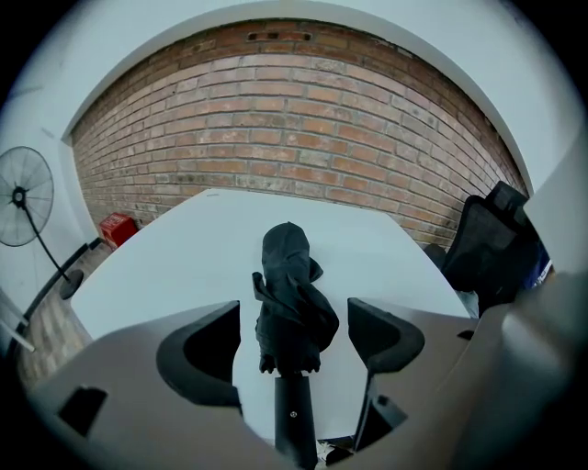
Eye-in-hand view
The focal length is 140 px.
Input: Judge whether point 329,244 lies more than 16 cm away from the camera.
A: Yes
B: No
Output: A
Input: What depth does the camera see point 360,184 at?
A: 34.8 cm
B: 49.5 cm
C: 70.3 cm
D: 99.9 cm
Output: B
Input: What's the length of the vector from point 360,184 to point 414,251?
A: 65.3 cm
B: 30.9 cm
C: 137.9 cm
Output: B
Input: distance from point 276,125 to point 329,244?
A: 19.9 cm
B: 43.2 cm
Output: B
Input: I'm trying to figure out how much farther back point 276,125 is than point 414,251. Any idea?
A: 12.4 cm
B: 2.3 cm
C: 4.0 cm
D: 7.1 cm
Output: D
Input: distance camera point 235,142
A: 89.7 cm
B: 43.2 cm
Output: B
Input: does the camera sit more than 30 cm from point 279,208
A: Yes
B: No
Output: A
